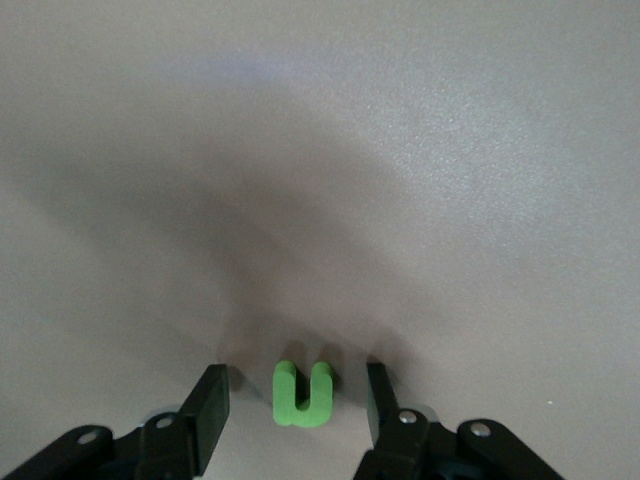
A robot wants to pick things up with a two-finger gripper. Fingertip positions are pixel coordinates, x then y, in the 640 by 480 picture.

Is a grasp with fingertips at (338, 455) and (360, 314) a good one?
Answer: No

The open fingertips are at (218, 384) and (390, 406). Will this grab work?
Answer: Yes

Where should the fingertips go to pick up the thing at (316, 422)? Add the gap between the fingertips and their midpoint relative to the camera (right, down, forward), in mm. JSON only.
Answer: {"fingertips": [[247, 387], [361, 392]], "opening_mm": 45, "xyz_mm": [-7, 59, 152]}

